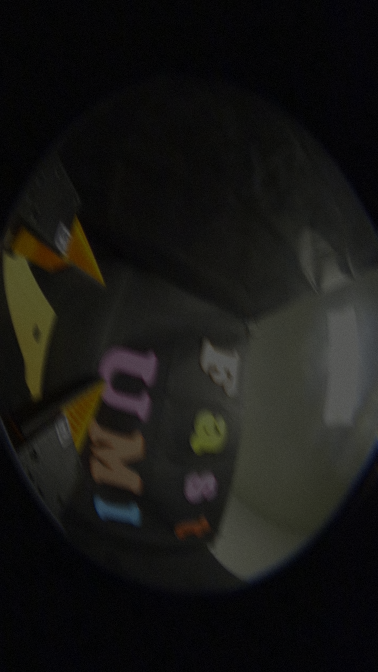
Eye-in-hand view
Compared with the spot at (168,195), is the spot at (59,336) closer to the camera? No
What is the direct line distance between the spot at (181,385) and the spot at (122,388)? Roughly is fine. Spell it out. Twenty-nine centimetres
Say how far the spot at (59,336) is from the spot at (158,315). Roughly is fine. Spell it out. Fifty-two centimetres
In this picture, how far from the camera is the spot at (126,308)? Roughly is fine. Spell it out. Sixty-eight centimetres
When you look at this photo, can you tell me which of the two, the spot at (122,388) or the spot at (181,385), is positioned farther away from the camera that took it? The spot at (181,385)
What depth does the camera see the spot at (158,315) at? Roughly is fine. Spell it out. Seventy-six centimetres
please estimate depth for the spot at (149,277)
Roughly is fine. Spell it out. Seventy-seven centimetres
